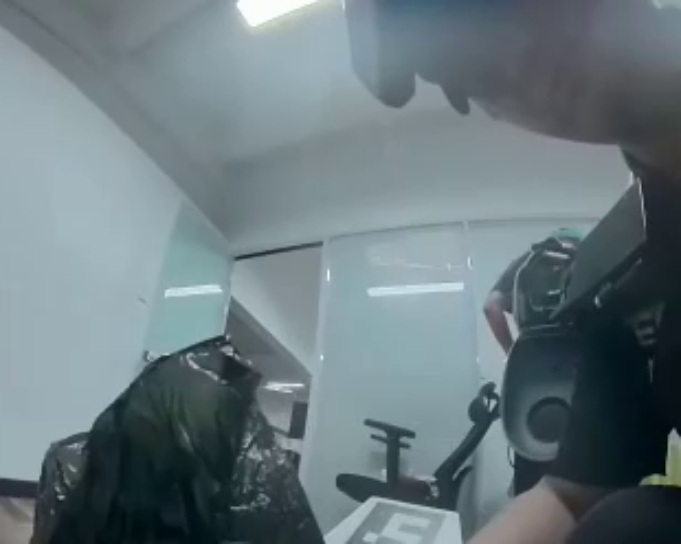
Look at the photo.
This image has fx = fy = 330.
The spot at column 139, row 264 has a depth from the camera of 213.3 cm.
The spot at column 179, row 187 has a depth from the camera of 277.6 cm.
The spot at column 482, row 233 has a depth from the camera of 285.6 cm.
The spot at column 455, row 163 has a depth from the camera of 317.9 cm.
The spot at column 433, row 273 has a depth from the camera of 277.5 cm.
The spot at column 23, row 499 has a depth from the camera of 84.9 cm.
